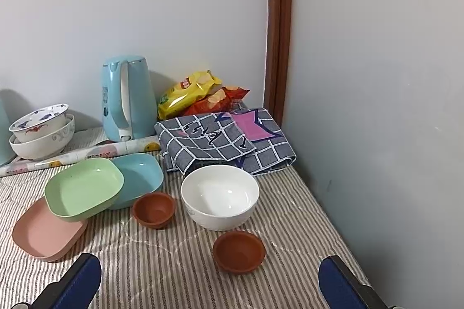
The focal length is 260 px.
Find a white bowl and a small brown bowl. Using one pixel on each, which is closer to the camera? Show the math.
White bowl: at (220, 196), depth ≈ 44.5 cm
Small brown bowl: at (238, 253), depth ≈ 35.7 cm
Depths: 35.7 < 44.5
Closer: small brown bowl
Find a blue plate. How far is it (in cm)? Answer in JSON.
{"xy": [141, 170], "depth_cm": 52.4}
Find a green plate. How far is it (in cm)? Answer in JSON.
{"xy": [88, 187], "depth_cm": 44.2}
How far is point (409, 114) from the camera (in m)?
0.319
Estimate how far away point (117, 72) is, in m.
0.478
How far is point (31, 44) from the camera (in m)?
0.513
